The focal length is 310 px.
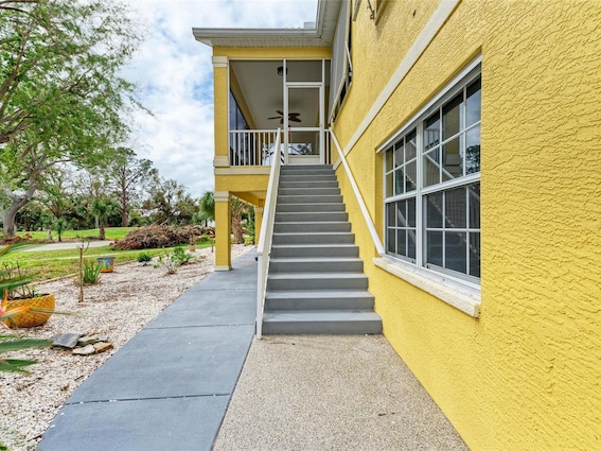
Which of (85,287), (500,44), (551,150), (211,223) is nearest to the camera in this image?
(551,150)

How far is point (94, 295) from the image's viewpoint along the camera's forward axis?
20.0 feet

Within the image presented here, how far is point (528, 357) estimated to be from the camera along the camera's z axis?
1.44 metres

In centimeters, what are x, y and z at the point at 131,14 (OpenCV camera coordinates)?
(-407, -509, 744)

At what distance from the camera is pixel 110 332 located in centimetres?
395

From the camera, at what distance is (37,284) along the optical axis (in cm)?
707

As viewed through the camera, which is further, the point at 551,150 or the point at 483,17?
the point at 483,17

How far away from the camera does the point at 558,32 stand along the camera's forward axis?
1.28 metres

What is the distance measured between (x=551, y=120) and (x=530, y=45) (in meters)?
0.39

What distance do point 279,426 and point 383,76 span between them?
136 inches

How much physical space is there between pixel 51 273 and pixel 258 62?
328 inches

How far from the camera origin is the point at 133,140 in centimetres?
922

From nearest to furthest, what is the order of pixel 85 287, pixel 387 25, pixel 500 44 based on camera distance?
1. pixel 500 44
2. pixel 387 25
3. pixel 85 287

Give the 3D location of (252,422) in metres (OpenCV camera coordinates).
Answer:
(-0.33, 1.35, 2.12)

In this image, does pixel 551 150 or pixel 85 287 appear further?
pixel 85 287

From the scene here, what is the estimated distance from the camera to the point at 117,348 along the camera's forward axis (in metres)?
3.45

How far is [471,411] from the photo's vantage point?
1887 mm

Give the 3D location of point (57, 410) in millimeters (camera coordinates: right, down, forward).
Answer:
(-1817, 1379, 2299)

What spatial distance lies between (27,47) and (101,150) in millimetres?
2527

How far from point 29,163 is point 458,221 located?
42.8 feet

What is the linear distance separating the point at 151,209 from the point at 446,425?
105ft

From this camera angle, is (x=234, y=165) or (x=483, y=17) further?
(x=234, y=165)

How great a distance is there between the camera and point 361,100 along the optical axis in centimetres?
454
